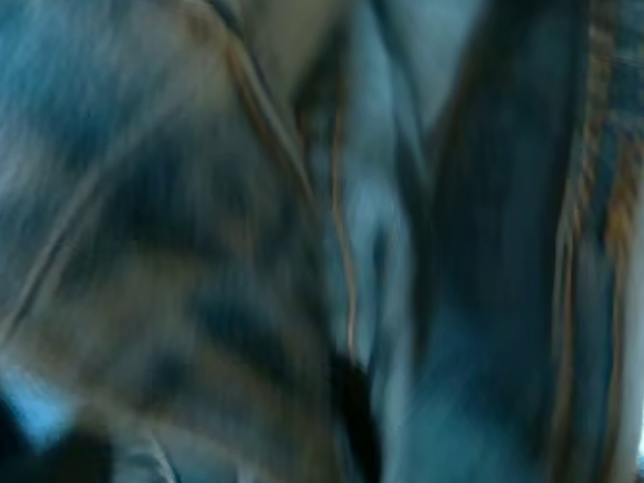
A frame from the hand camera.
please estimate depth for point 35,45
roughly 0.159 m

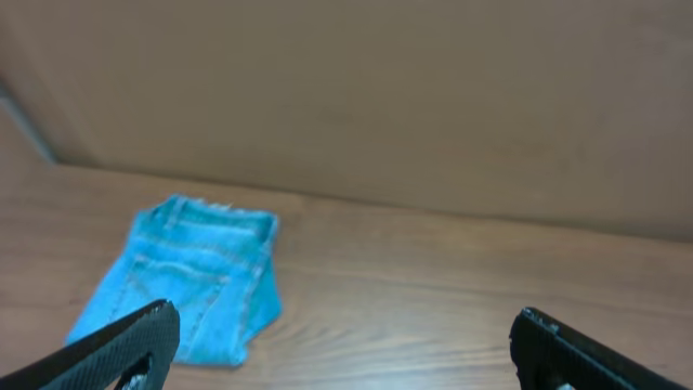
please estimate depth for point 504,199
roughly 0.658 m

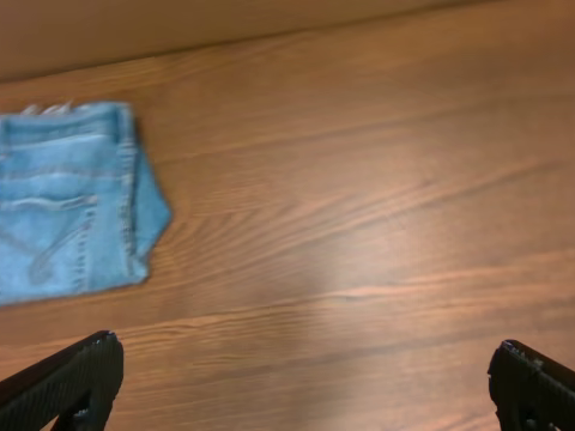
please estimate depth for point 382,212
roughly 0.498 m

